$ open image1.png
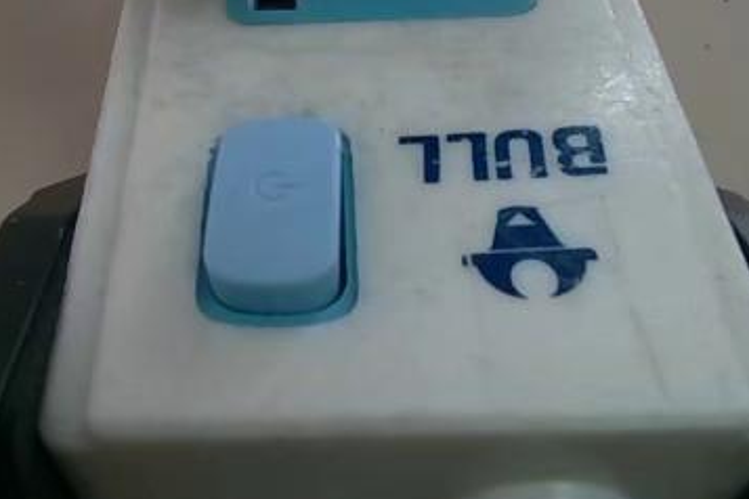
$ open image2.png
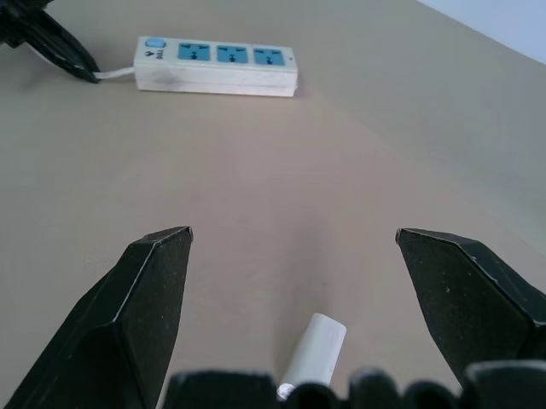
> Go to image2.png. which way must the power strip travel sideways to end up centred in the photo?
Right.
